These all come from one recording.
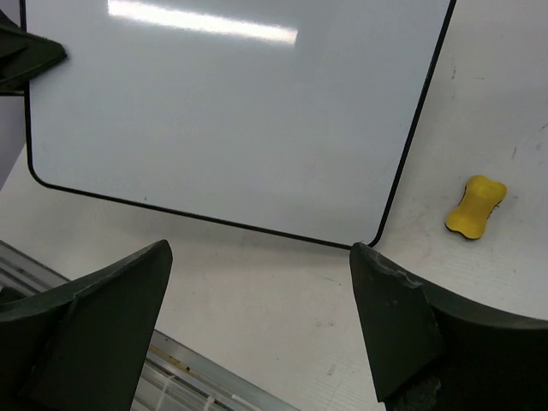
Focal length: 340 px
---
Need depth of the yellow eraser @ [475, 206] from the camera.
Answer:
approximately 0.370 m
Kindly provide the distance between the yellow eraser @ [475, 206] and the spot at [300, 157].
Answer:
approximately 0.204 m
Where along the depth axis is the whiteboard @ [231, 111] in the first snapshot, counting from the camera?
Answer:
approximately 0.340 m
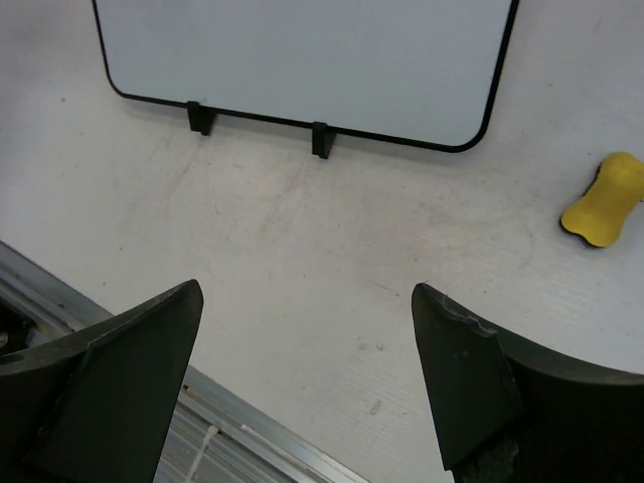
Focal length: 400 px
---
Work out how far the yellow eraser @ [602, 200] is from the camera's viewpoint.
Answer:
approximately 0.295 m
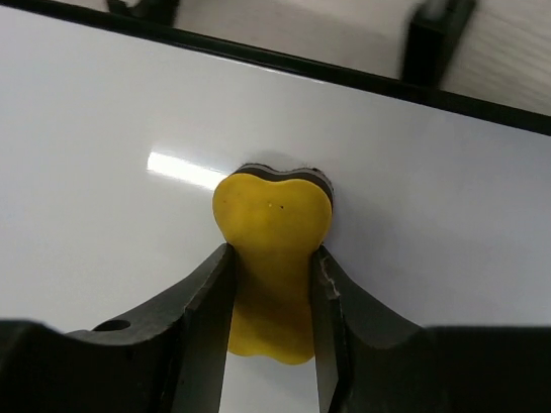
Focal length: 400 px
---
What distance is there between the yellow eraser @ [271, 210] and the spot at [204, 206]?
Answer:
approximately 0.053 m
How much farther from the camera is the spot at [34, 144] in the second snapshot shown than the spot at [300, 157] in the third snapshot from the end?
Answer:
0.187 m
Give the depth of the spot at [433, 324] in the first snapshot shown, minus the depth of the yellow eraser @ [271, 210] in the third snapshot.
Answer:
-0.058 m
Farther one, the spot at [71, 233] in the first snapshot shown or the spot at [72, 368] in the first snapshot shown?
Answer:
the spot at [71, 233] in the first snapshot shown
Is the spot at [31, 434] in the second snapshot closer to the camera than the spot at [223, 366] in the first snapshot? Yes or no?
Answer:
yes
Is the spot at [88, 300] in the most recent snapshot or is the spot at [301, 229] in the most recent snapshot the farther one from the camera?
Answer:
the spot at [88, 300] in the most recent snapshot
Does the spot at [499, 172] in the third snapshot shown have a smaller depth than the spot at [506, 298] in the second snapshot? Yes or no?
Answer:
yes
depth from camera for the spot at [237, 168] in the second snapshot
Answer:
approximately 0.424 m
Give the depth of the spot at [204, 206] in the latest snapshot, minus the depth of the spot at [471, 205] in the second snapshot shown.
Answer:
-0.169 m
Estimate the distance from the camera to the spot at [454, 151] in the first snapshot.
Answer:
approximately 0.415 m
